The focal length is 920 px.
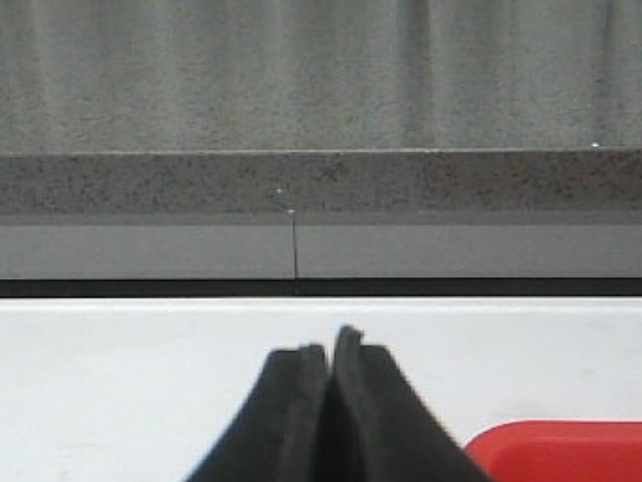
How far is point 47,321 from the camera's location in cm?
56.2

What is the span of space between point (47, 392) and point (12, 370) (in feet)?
0.111

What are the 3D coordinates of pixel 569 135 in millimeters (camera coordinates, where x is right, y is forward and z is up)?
(149, 549, 63)

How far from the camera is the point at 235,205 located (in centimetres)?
55.5

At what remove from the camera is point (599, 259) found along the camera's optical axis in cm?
56.8

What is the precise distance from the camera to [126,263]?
1.927 feet

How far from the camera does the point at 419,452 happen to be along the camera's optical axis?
8.9cm

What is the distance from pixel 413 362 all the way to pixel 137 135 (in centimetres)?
22.4

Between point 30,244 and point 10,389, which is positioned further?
point 30,244

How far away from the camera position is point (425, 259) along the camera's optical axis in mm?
576

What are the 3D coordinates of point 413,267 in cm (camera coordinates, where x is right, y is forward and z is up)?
(5.8, 57.9, -1.6)

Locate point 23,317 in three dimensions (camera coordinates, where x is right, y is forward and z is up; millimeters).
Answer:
(-182, 568, -47)

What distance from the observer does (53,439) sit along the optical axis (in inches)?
17.92

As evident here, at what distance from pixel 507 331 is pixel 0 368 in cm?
28.5

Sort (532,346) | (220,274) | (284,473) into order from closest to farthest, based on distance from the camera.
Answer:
(284,473) → (532,346) → (220,274)

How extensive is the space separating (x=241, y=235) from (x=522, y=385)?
7.69 inches

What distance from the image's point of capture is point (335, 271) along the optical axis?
1.913ft

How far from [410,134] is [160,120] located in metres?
0.167

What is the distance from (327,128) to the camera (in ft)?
1.908

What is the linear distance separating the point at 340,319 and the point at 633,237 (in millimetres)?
184

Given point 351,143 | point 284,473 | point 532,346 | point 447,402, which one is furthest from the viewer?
point 351,143

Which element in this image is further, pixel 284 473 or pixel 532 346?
pixel 532 346

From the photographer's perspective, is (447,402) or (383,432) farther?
(447,402)
